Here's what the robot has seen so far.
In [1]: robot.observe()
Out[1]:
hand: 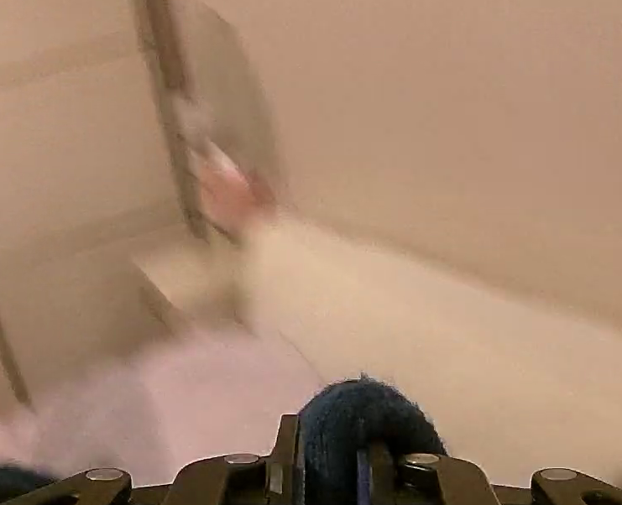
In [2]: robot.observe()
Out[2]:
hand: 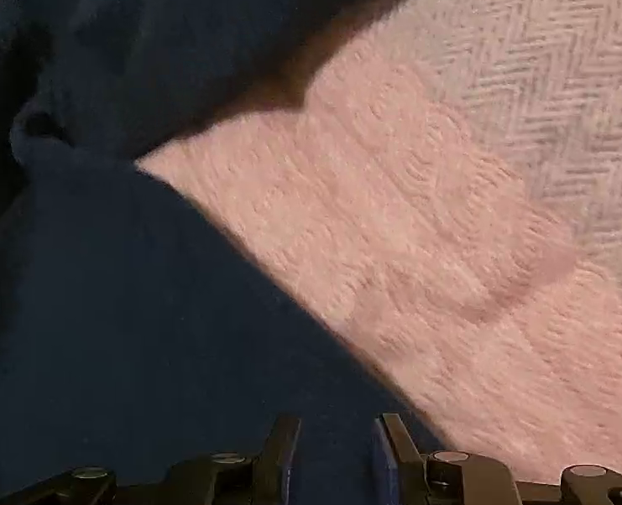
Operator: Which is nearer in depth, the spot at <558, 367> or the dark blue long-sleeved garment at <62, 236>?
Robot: spot at <558, 367>
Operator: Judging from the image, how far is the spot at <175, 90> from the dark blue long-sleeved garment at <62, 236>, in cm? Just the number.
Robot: 8.3
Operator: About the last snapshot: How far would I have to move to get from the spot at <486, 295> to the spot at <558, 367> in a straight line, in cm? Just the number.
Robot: 3.2
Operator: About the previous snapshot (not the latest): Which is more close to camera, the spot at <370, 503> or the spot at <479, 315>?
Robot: spot at <370, 503>
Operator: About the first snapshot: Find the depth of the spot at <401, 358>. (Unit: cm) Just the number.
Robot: 73.0
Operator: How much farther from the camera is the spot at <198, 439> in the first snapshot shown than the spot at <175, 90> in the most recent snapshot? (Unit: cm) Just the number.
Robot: 53.5
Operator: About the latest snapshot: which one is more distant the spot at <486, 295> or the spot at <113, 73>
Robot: spot at <113, 73>
